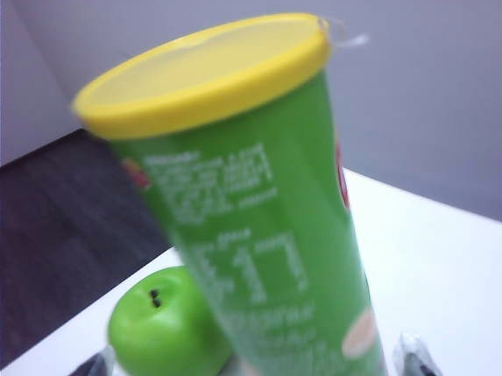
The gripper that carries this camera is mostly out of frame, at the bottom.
**Question:** How far do I shift left or right to line up with the can located at (264, 235)?
**Answer:** Roughly 0.2 cm to the right for the can located at (264, 235).

**Question:** How far past the fingertips, in the pointing direction, is the can located at (264, 235)?
**Answer:** It's 3.1 cm.

**Question:** Give the up/down error between the gripper's forward axis and the can located at (264, 235), measured in the wrist camera view.
**Answer:** I'd say 1.5 cm up.

